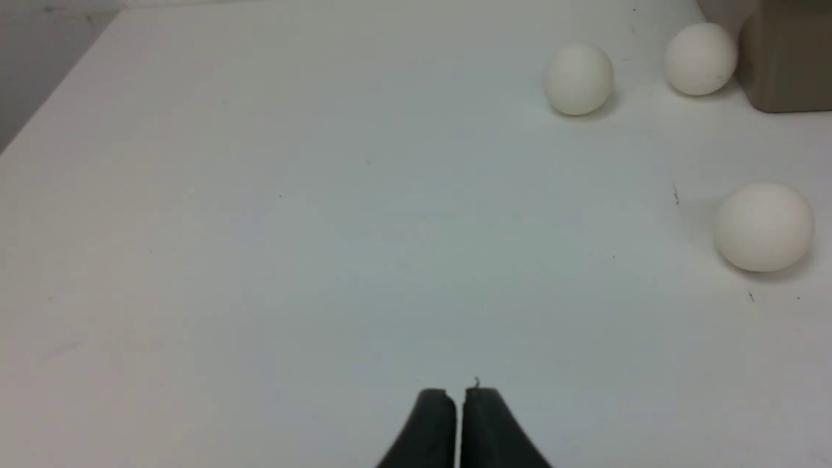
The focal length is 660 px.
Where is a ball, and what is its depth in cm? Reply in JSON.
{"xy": [765, 226], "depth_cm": 27.0}
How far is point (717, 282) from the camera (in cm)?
29.0
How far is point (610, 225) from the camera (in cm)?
31.7
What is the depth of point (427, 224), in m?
0.321
